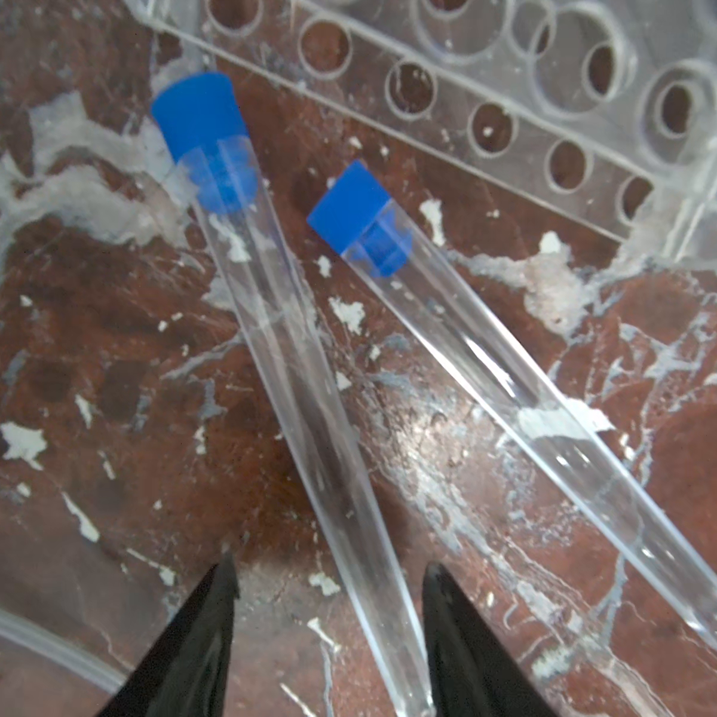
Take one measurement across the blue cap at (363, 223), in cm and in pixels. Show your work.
Actual size ≈ 2.1 cm
Edge pixels: (330, 189), (403, 264)
Size in the image = √((403 − 330)² + (264 − 189)²) = 105 px
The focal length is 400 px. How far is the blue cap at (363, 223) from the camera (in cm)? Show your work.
Distance = focal length × actual size / size in the image = 400 × 2.1 / 105 = 8.0 cm
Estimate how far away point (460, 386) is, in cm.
10.1
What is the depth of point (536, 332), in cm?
10.0
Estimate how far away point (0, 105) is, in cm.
8.3
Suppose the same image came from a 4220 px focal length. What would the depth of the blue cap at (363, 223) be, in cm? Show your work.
Distance = focal length × actual size / size in the image = 4220 × 2.1 / 105 = 84.4 cm
